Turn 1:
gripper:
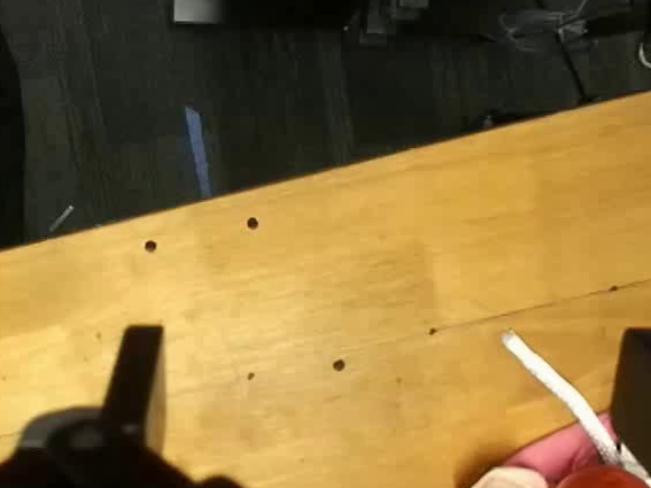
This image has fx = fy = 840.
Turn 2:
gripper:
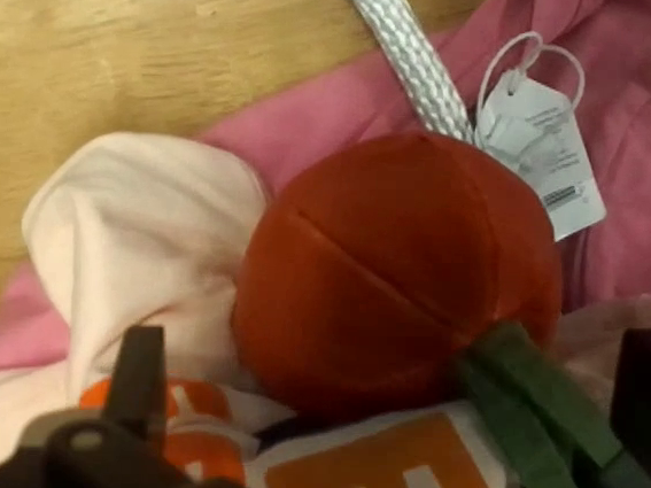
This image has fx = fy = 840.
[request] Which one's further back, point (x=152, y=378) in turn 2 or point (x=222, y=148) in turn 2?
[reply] point (x=222, y=148) in turn 2
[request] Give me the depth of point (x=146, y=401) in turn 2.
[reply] 0.4 feet
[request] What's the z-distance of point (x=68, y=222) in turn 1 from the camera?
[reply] 5.2 feet
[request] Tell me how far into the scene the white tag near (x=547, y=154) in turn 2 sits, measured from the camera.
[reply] 0.8 feet
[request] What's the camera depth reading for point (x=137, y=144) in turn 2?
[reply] 0.8 feet
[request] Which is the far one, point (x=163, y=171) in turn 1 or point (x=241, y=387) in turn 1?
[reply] point (x=163, y=171) in turn 1
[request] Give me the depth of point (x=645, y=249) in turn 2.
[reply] 0.9 feet
